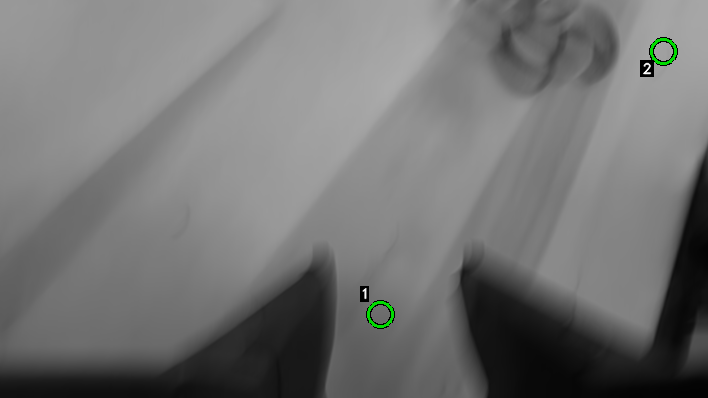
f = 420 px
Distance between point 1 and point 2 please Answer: 207 mm.
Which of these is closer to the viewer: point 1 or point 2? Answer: Point 1.
